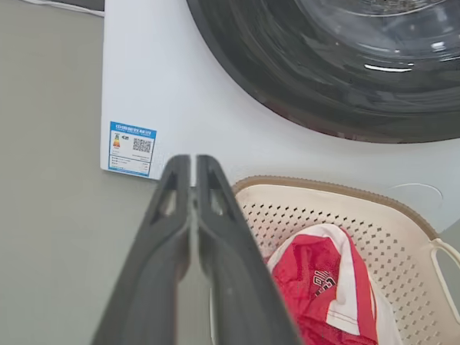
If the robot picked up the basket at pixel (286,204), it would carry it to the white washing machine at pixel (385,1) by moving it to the right in the frame.
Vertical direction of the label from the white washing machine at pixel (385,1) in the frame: down
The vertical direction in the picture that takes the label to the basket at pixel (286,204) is down.
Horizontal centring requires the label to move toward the right.
